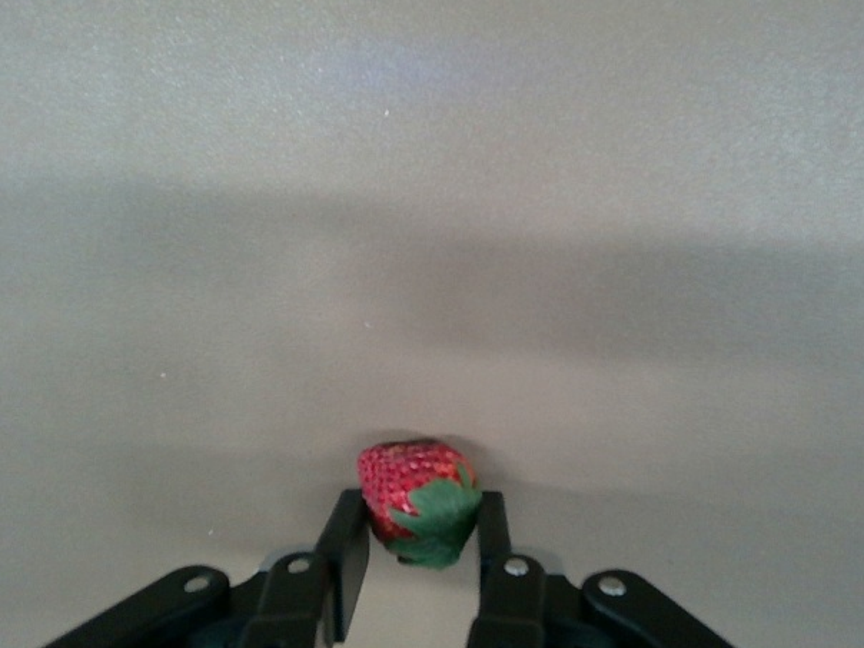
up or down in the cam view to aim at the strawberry up
